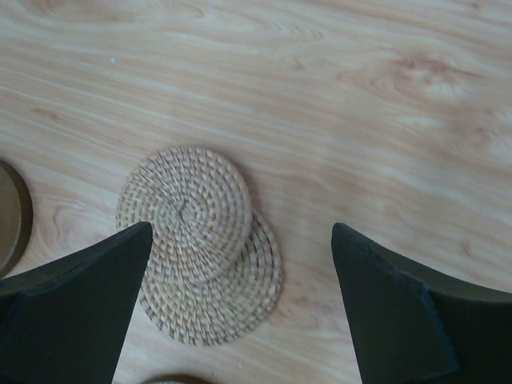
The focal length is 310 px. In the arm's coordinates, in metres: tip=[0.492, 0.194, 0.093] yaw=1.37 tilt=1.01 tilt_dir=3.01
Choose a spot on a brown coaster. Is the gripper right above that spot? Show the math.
Brown coaster: pixel (17, 215)
Going straight down, the gripper lands at: (255, 231)
Offset right in the image ~ -0.185 m
Offset up in the image ~ 0.012 m
Image right, in the arm's axes = (cos(yaw), sin(yaw)) = (cos(1.37), sin(1.37)) = (0.199, 0.980)
Image up, in the arm's axes = (-sin(yaw), cos(yaw)) = (-0.980, 0.199)
Move = offset right * image right + offset up * image up = -0.185 * (0.199, 0.980) + 0.012 * (-0.980, 0.199) = (-0.049, -0.179) m
Goal = tip + move = (0.492, 0.194) + (-0.049, -0.179) = (0.443, 0.015) m
Length of the move = sqrt((-0.049)**2 + (-0.179)**2) = 0.186 m
Lined up (within 0.02 m)? 0.186 >= 0.02, so no
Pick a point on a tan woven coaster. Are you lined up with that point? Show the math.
Tan woven coaster: pixel (186, 190)
Going straight down, the gripper lands at: (255, 231)
Offset right in the image ~ -0.050 m
Offset up in the image ~ 0.030 m
Image right, in the arm's axes = (cos(yaw), sin(yaw)) = (cos(1.37), sin(1.37)) = (0.199, 0.980)
Image up, in the arm's axes = (-sin(yaw), cos(yaw)) = (-0.980, 0.199)
Move = offset right * image right + offset up * image up = -0.050 * (0.199, 0.980) + 0.030 * (-0.980, 0.199) = (-0.039, -0.043) m
Goal = tip + move = (0.492, 0.194) + (-0.039, -0.043) = (0.453, 0.151) m
Length of the move = sqrt((-0.039)**2 + (-0.043)**2) = 0.058 m
Lined up (within 0.02 m)? 0.058 >= 0.02, so no
